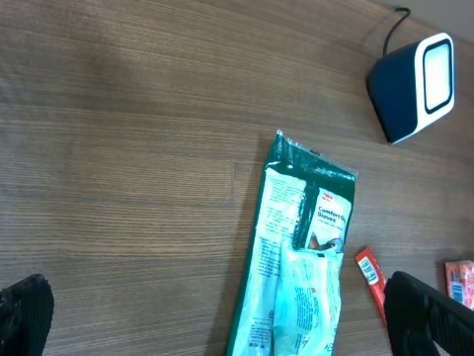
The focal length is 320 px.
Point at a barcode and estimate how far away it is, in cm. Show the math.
Pixel: (366, 266)
Edges: (362, 259), (374, 283)
Span in pixels = sqrt((374 - 362)**2 + (283 - 259)**2) = 27 px
Physical span ~ 3.5 cm
Depth = focal length * physical span / span in pixels = 320 * 3.5 / 27 = 41.5 cm
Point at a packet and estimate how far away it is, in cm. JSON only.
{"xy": [307, 187], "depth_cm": 36.9}
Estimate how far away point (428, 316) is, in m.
0.072
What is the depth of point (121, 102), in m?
0.312
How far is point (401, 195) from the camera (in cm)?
45.7
